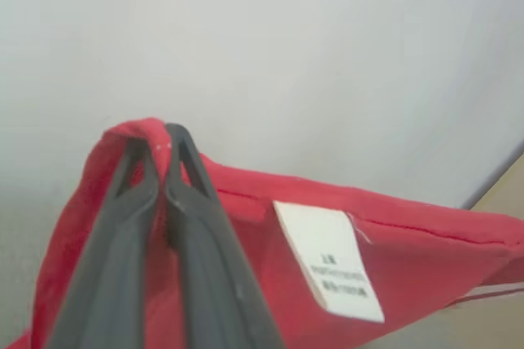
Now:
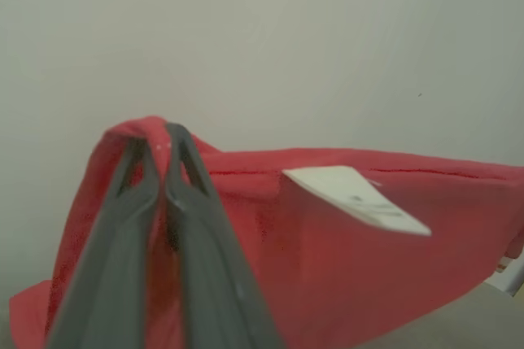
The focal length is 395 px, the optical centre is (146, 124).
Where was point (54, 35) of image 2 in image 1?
[31, 15]
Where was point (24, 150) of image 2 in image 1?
[3, 94]
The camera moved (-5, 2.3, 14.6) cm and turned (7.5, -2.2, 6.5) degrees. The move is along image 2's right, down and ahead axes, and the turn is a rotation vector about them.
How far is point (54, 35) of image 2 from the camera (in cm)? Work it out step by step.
In image 1: (31, 15)
Lens distortion: small
With the camera's turn undone = (31, 15) rotated by (-7.5, 2.2, -6.5) degrees = (42, 82)
Disparity in y = 82 - 35 = 47 px
Pixels from centre = 82 - 124 = -42 px
Depth = (focal length * move down - pixels from centre * move ahead) / disparity = (395 * 2.3 - (-42) * 14.6) / 47 = (908.5 - (-613.2)) / 47 = 1521.7 / 47 = 32.4 cm
